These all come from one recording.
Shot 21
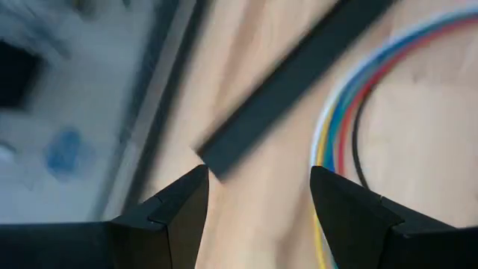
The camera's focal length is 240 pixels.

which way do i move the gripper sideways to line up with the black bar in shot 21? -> Right
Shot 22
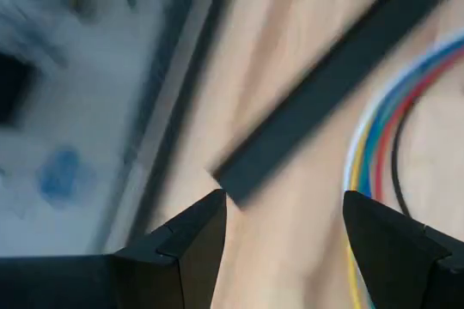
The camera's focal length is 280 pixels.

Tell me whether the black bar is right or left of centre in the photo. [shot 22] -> Right
